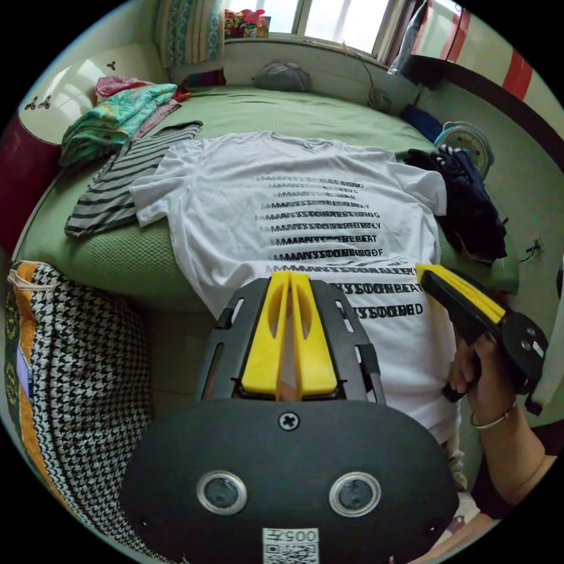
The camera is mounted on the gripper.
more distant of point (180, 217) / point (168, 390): point (168, 390)
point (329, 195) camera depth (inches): 13.3
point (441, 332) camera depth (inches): 6.2
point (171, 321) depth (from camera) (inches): 25.3
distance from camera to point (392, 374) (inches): 6.1
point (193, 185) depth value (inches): 12.4
